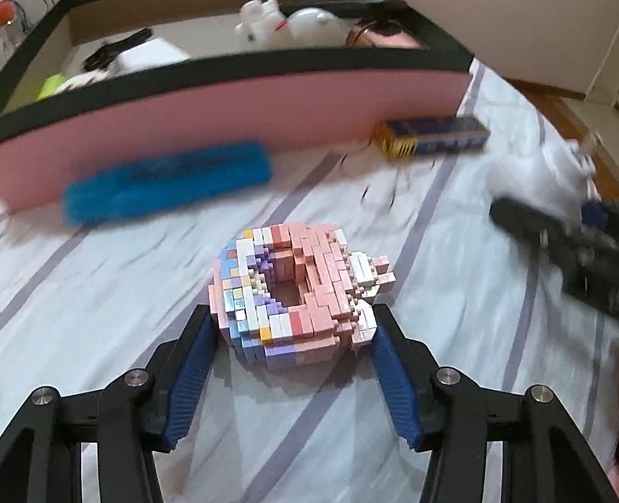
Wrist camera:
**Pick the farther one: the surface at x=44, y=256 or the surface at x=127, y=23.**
the surface at x=127, y=23

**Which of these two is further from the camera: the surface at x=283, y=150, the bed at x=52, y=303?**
the surface at x=283, y=150

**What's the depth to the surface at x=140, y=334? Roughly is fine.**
0.11 m

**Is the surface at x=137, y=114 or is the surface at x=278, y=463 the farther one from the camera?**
the surface at x=137, y=114

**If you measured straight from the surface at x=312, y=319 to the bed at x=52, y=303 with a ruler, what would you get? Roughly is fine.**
0.11 m

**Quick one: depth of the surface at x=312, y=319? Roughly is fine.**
0.10 m

